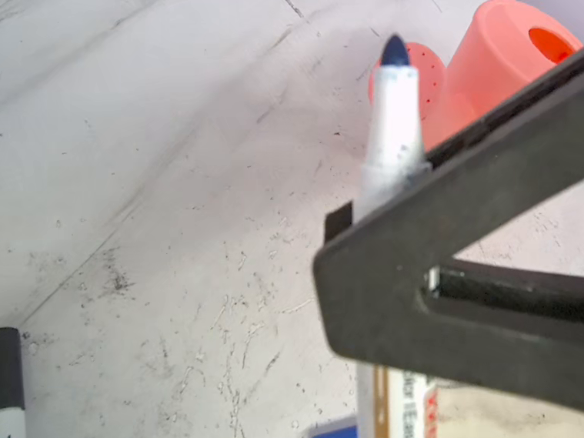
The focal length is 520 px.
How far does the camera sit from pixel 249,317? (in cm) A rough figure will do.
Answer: 30 cm
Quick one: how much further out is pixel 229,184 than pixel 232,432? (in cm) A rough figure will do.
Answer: 8 cm
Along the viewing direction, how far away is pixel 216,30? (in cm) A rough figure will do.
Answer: 42 cm
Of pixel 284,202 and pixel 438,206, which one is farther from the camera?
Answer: pixel 284,202
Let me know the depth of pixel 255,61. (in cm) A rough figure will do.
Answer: 41 cm
